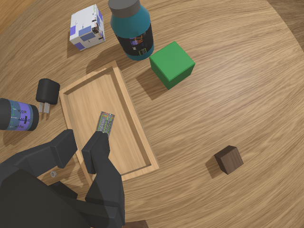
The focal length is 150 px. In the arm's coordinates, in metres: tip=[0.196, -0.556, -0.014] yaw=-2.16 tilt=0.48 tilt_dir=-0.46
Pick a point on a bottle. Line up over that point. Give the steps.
Bottle: pixel (132, 28)
Where the gripper would land: (114, 137)
Offset right in the image ≈ 0.032 m
Offset up in the image ≈ 0.110 m
Image right, in the arm's axes = (cos(yaw), sin(yaw)) = (cos(-2.16), sin(-2.16)) = (-0.556, -0.831)
Image up, in the arm's axes = (-sin(yaw), cos(yaw)) = (0.831, -0.556)
Move = offset right * image right + offset up * image up = 0.032 * (-0.556, -0.831) + 0.110 * (0.831, -0.556) = (0.074, -0.088) m
Goal = tip + move = (0.196, -0.556) + (0.074, -0.088) = (0.270, -0.644) m
Length of the move = sqrt(0.074^2 + (-0.088)^2) = 0.115 m
Lined up before the move (within 0.02 m)? 0.115 >= 0.02, so no
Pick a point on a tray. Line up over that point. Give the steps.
Tray: pixel (123, 132)
Where the gripper would land: (114, 137)
Offset right in the image ≈ 0.011 m
Offset up in the image ≈ 0.007 m
Image right, in the arm's axes = (cos(yaw), sin(yaw)) = (cos(-2.16), sin(-2.16)) = (-0.556, -0.831)
Image up, in the arm's axes = (-sin(yaw), cos(yaw)) = (0.831, -0.556)
Move = offset right * image right + offset up * image up = 0.011 * (-0.556, -0.831) + 0.007 * (0.831, -0.556) = (0.000, -0.013) m
Goal = tip + move = (0.196, -0.556) + (0.000, -0.013) = (0.196, -0.569) m
Length of the move = sqrt(0.000^2 + (-0.013)^2) = 0.013 m
Lined up before the move (within 0.02 m)? 0.013 < 0.02, so yes
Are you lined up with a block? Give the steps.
Block: pixel (171, 64)
Where the gripper would land: (114, 137)
Offset right in the image ≈ 0.071 m
Offset up in the image ≈ 0.083 m
Image right, in the arm's axes = (cos(yaw), sin(yaw)) = (cos(-2.16), sin(-2.16)) = (-0.556, -0.831)
Image up, in the arm's axes = (-sin(yaw), cos(yaw)) = (0.831, -0.556)
Move = offset right * image right + offset up * image up = 0.071 * (-0.556, -0.831) + 0.083 * (0.831, -0.556) = (0.029, -0.105) m
Goal = tip + move = (0.196, -0.556) + (0.029, -0.105) = (0.225, -0.661) m
Length of the move = sqrt(0.029^2 + (-0.105)^2) = 0.109 m
Lined up (within 0.02 m)? 0.109 >= 0.02, so no
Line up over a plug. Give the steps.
Plug: pixel (47, 93)
Where the gripper would land: (114, 137)
Offset right in the image ≈ -0.103 m
Offset up in the image ≈ 0.055 m
Image right, in the arm's axes = (cos(yaw), sin(yaw)) = (cos(-2.16), sin(-2.16)) = (-0.556, -0.831)
Image up, in the arm's axes = (-sin(yaw), cos(yaw)) = (0.831, -0.556)
Move = offset right * image right + offset up * image up = -0.103 * (-0.556, -0.831) + 0.055 * (0.831, -0.556) = (0.103, 0.055) m
Goal = tip + move = (0.196, -0.556) + (0.103, 0.055) = (0.299, -0.501) m
Length of the move = sqrt(0.103^2 + 0.055^2) = 0.117 m
Lined up before the move (within 0.02 m)? 0.117 >= 0.02, so no
